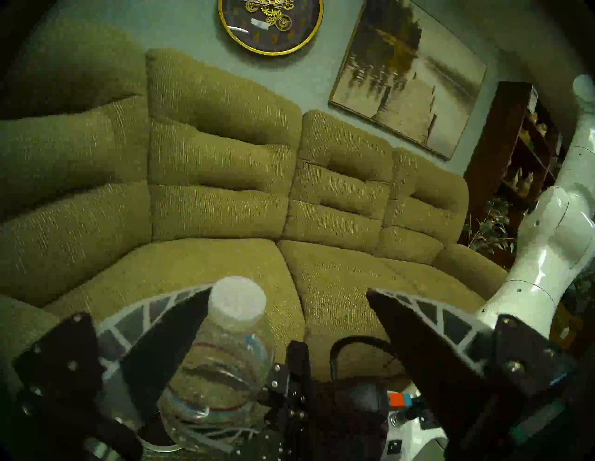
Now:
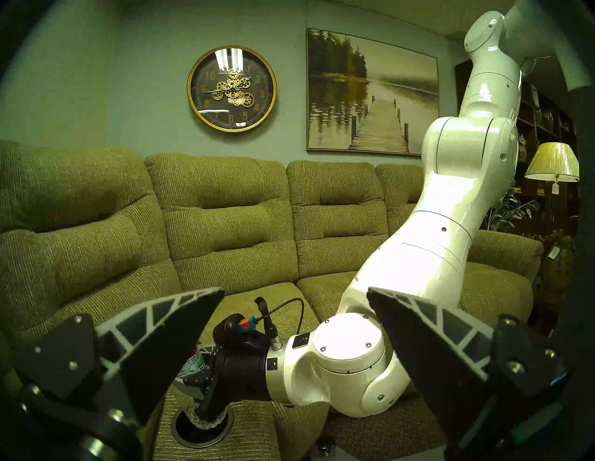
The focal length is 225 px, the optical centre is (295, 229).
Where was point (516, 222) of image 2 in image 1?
[497, 251]
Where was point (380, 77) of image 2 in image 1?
[429, 58]
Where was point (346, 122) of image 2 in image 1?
[379, 89]
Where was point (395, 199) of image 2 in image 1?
[401, 189]
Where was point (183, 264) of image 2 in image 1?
[160, 191]
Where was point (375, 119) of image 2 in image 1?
[408, 98]
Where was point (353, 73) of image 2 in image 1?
[404, 41]
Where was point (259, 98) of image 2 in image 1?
[297, 25]
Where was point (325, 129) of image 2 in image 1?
[356, 87]
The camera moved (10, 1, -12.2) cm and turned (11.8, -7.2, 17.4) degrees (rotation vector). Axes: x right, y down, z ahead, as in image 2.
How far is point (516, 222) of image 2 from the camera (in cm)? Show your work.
Same point in image 1: (497, 251)
Lens distortion: too large to triangulate
Estimated depth ≈ 148.6 cm
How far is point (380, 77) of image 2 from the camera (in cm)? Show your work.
Same point in image 1: (429, 58)
Lens distortion: too large to triangulate
Estimated depth ≈ 162.7 cm
